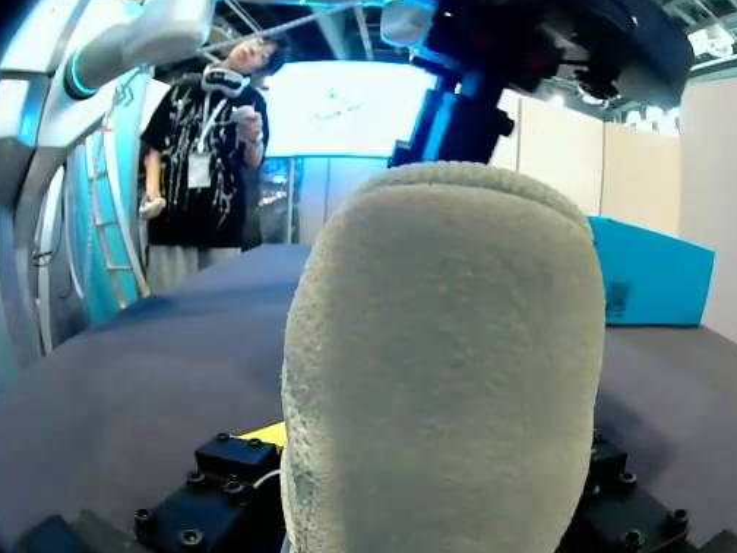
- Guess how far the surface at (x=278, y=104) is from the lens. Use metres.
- 1.65m from the camera.
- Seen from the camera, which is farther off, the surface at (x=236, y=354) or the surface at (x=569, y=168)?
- The surface at (x=569, y=168) is deeper.
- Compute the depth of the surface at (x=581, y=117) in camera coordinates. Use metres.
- I'd say 1.77m.
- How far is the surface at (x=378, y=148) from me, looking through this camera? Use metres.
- It's about 1.70m away.
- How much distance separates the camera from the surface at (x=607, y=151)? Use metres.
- It's 1.77m away.
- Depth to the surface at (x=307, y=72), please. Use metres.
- The depth is 1.59m.
